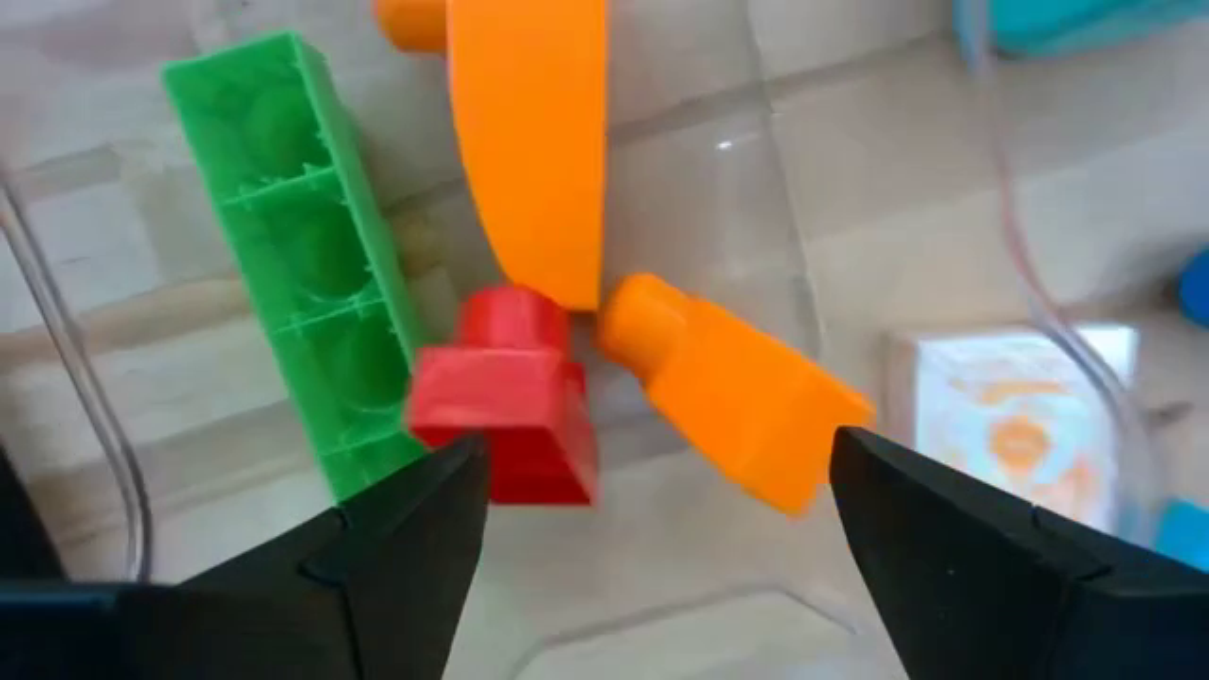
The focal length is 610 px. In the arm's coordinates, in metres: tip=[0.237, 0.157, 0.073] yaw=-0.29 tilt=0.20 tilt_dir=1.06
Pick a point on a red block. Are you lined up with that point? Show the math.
Red block: at (505, 401)
Spot straight below the gripper: (641, 390)
Gap right in the picture ~ -0.032 m
Gap up in the picture ~ 0.004 m
Picture right, in the arm's axes = (cos(yaw), sin(yaw)) = (cos(-0.29), sin(-0.29)) = (0.958, -0.286)
Picture up, in the arm's axes = (-sin(yaw), cos(yaw)) = (0.286, 0.958)
Move = gap right * picture right + gap up * picture up = -0.032 * (0.958, -0.286) + 0.004 * (0.286, 0.958) = (-0.030, 0.013) m
Target = tip + move = (0.237, 0.157) + (-0.030, 0.013) = (0.207, 0.170) m
Length of the move = sqrt((-0.030)**2 + 0.013**2) = 0.033 m
Lined up (within 0.02 m)? 0.033 >= 0.02, so no
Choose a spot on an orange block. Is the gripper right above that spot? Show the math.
Orange block: at (733, 393)
Spot straight below the gripper: (641, 390)
Gap right in the picture ~ 0.023 m
Gap up in the picture ~ 0.001 m
Picture right, in the arm's axes = (cos(yaw), sin(yaw)) = (cos(-0.29), sin(-0.29)) = (0.958, -0.286)
Picture up, in the arm's axes = (-sin(yaw), cos(yaw)) = (0.286, 0.958)
Move = gap right * picture right + gap up * picture up = 0.023 * (0.958, -0.286) + 0.001 * (0.286, 0.958) = (0.022, -0.006) m
Target = tip + move = (0.237, 0.157) + (0.022, -0.006) = (0.259, 0.151) m
Length of the move = sqrt(0.022**2 + (-0.006)**2) = 0.023 m
Lined up (within 0.02 m)? 0.023 >= 0.02, so no
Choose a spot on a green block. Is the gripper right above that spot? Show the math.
Green block: at (301, 246)
Spot straight below the gripper: (641, 390)
Gap right in the picture ~ -0.085 m
Gap up in the picture ~ 0.037 m
Picture right, in the arm's axes = (cos(yaw), sin(yaw)) = (cos(-0.29), sin(-0.29)) = (0.958, -0.286)
Picture up, in the arm's axes = (-sin(yaw), cos(yaw)) = (0.286, 0.958)
Move = gap right * picture right + gap up * picture up = -0.085 * (0.958, -0.286) + 0.037 * (0.286, 0.958) = (-0.071, 0.060) m
Target = tip + move = (0.237, 0.157) + (-0.071, 0.060) = (0.166, 0.217) m
Length of the move = sqrt((-0.071)**2 + 0.060**2) = 0.093 m
Lined up (within 0.02 m)? 0.093 >= 0.02, so no
